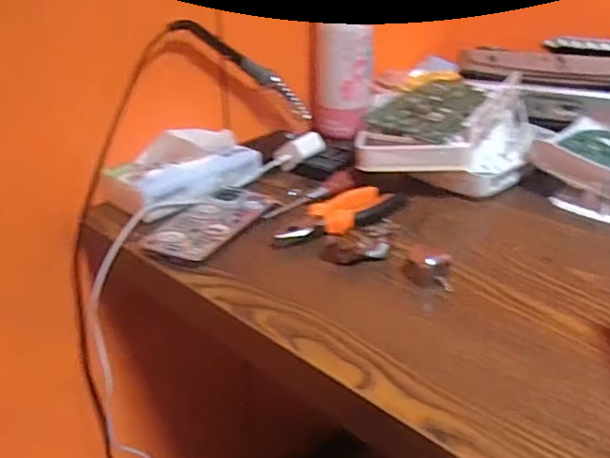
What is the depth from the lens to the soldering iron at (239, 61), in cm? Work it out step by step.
Edge pixels: (170, 22), (311, 115)
True size across the view ≈ 19.7 cm
Apparent size = √((311 − 170)² + (115 − 22)²) = 169 px
Focal length ≈ 610 px
Distance = focal length × true size ÷ apparent size = 610 × 19.7 ÷ 169 = 71.1 cm
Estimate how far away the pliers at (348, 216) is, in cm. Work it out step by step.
Edge pixels: (273, 244), (403, 195)
True size across the view ≈ 13.7 cm
Apparent size = √((403 − 273)² + (244 − 195)²) = 139 px
Distance = focal length × true size ÷ apparent size = 610 × 13.7 ÷ 139 = 60.1 cm
